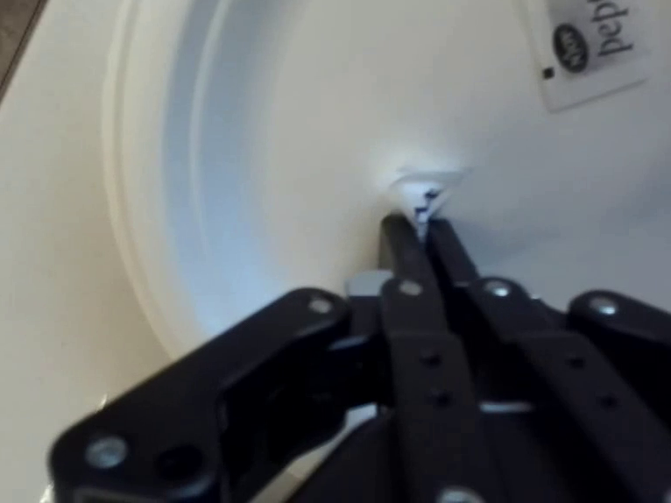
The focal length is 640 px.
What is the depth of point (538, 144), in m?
0.162
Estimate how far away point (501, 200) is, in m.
0.168
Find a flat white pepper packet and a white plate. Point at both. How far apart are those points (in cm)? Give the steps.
Flat white pepper packet: pixel (596, 17), depth: about 15.0 cm
White plate: pixel (320, 81), depth: about 15.5 cm
Offset across the image: about 6.6 cm
Depth offset = 15.5 - 15.0 = 0.5 cm
Total distance = sqrt(offset across the image^2 + depth offset^2) = sqrt(6.6^2 + 0.5^2) = 6.6 cm
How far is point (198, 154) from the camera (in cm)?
15.7
